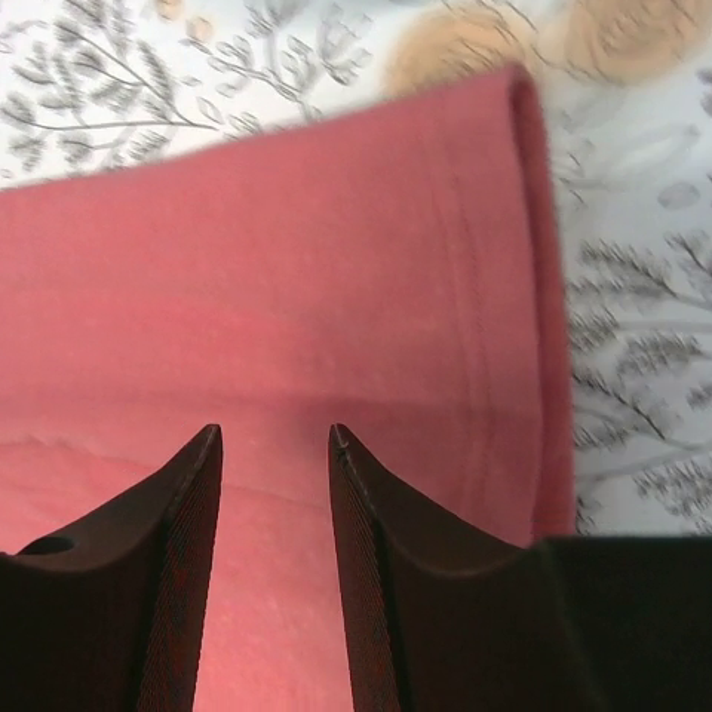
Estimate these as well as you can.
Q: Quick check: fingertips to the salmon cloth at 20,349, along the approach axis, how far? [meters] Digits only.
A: 0.09
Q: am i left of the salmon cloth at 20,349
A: no
